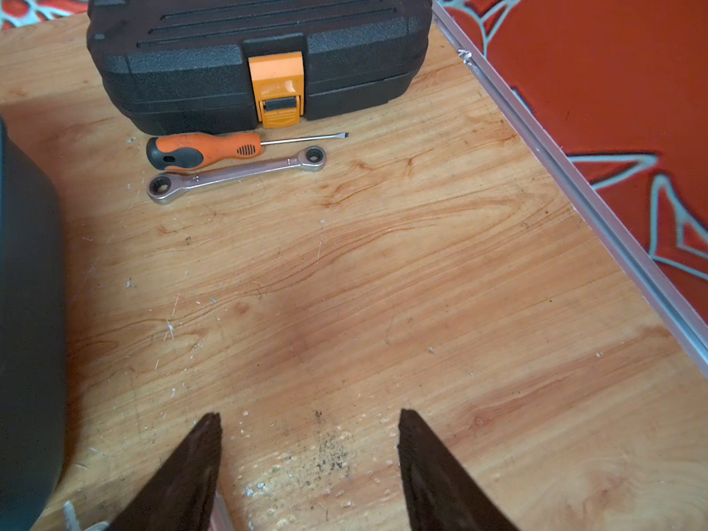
### How far past the fingertips, in the pointing direction, is the wrench?
17.3 centimetres

### Lateral offset, tool tip to the wrench?
6.2 centimetres left

### Along the direction of approach, how far does the screwdriver lie ahead of the tips?
17.1 centimetres

### Is the tray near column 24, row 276 left or right of the gripper, and by how much?
14.7 centimetres left

### how much do i slide the jaws over and up or down so they're lined up on the screwdriver
8.3 centimetres left and 5.7 centimetres up

### How far to go forward till I'm level with the tray?
6.7 centimetres

### Up or down, and how much, to bring the fingers in line with the tray in the wrist camera picture?
1.4 centimetres up

### wrist cam says up or down from the gripper's centerline for the wrench?
Up

